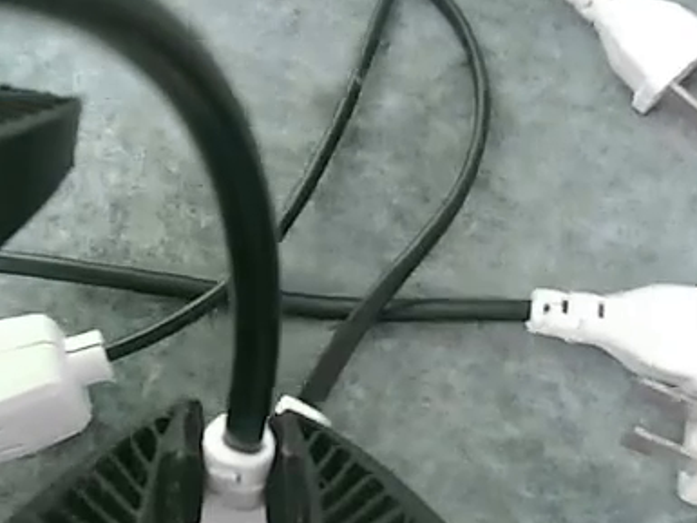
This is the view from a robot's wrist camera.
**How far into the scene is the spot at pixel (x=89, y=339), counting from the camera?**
16.7cm or so.

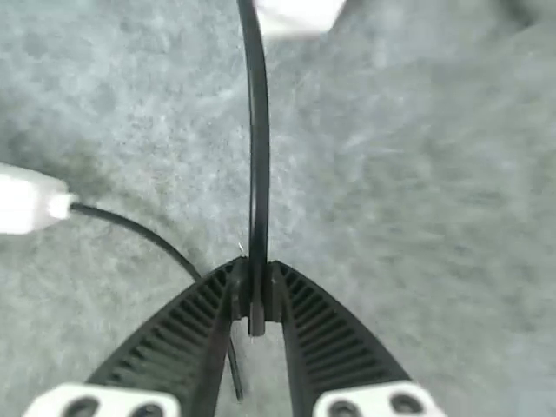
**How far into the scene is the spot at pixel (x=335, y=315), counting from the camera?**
10.3cm or so.

